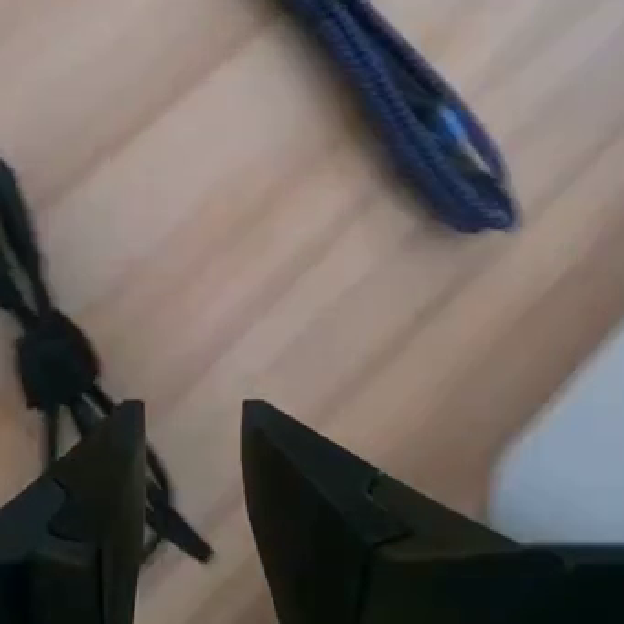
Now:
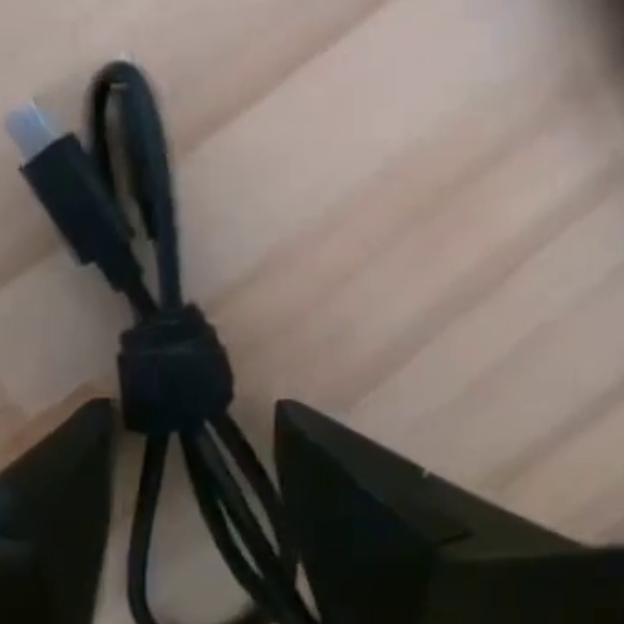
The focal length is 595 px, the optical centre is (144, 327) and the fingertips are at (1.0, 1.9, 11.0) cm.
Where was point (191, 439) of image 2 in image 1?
[74, 408]
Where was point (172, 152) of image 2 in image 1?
[32, 211]
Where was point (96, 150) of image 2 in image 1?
out of view
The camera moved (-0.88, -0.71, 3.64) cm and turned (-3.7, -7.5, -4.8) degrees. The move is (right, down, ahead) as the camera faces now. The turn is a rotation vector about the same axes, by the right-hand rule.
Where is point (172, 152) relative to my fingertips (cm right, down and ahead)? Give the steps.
Same point in image 1: (32, 211)
Lens distortion: small
With the camera's turn undone = (32, 211) rotated by (3.7, 7.5, 4.8) degrees = (122, 167)
Disparity in x = 122 − 172 = -50 px
Pixels from centre = 122 − 144 = -22 px
Depth = (focal length × move right − pixels from centre × move ahead) / disparity = (595 × (-0.88) − (-22) × 3.64) / (-50) = (-523.6 − (-80.08)) / (-50) = -443.52 / (-50) = 8.9 cm
Right of the camera = (x − centre x) × depth / focal length = (172 − 144) × 8.9 / 595 = 0.4 cm
Down from the camera = (y − centre y) × depth / focal length = (152 − 327) × 8.9 / 595 = -2.6 cm
From the fingertips = (right, down, depth) − fingertips = (0.4, -2.6, 8.9) − (1.0, 1.9, 11.0) = (-0.6, -4.5, -2.1) cm
Would the fingertips close on that exact spot? no
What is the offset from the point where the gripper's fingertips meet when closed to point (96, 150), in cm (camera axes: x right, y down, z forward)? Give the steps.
Same point in image 1: out of view, so can't triangulate
Depth by eye ≈ 9.0 cm
Right of the camera = (x − centre x) × depth / focal length = (96 − 144) × 9.0 / 595 = -0.7 cm
Down from the camera = (y − centre y) × depth / focal length = (150 − 327) × 9.0 / 595 = -2.7 cm
From the fingertips = (right, down, depth) − fingertips = (-0.7, -2.7, 9.0) − (1.0, 1.9, 11.0) = (-1.7, -4.6, -2.0) cm
Would the fingertips close on that exact spot? no
